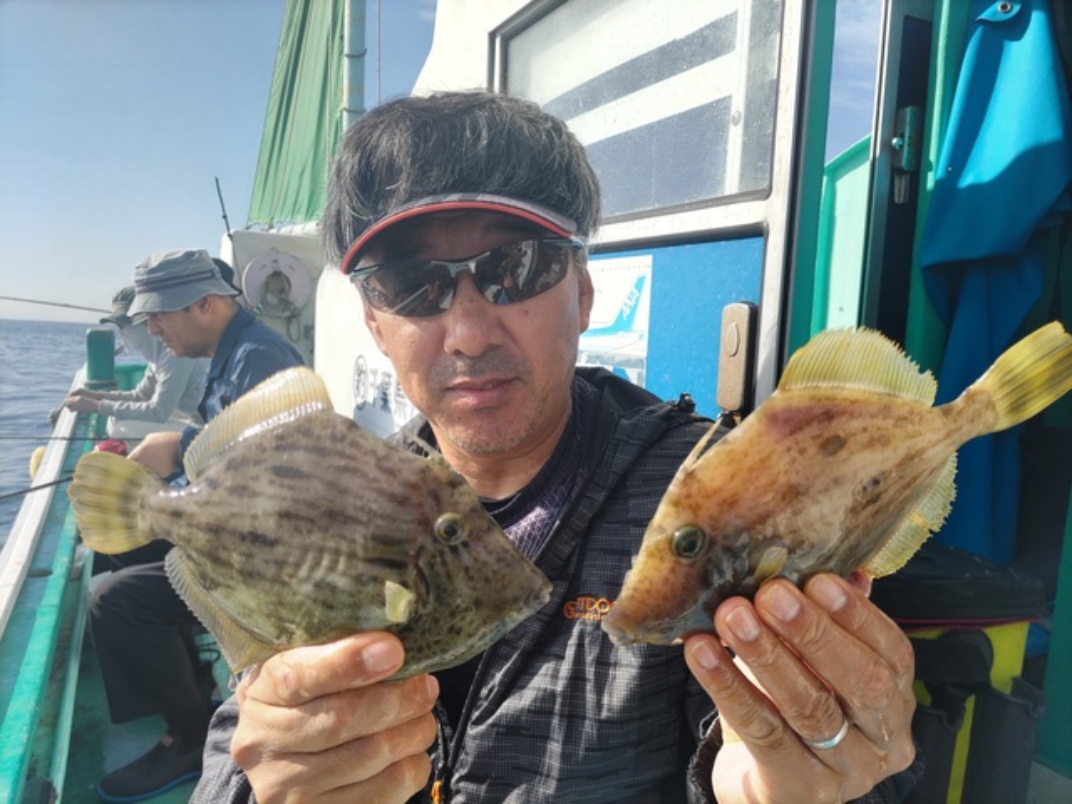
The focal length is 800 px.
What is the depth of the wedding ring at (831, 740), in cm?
34.2
